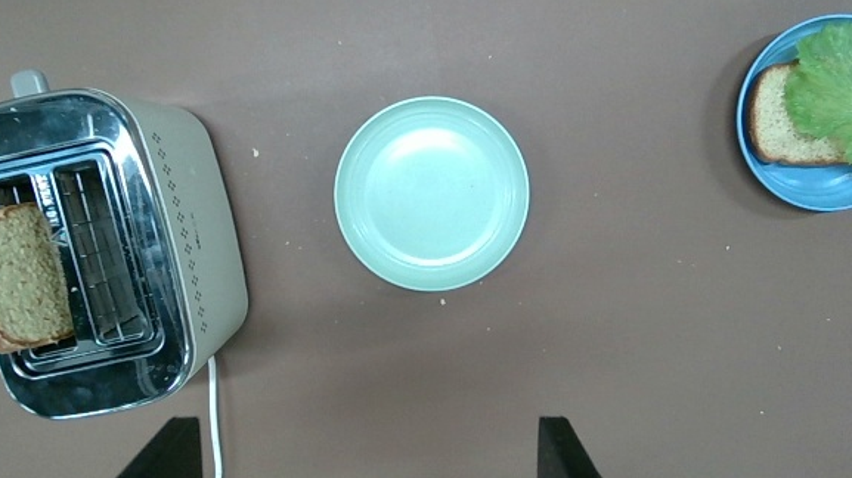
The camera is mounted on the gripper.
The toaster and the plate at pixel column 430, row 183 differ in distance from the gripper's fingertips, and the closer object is the toaster.
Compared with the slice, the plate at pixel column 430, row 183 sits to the right in the photo.
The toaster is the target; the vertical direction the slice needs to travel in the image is up.
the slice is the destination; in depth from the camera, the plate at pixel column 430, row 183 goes closer
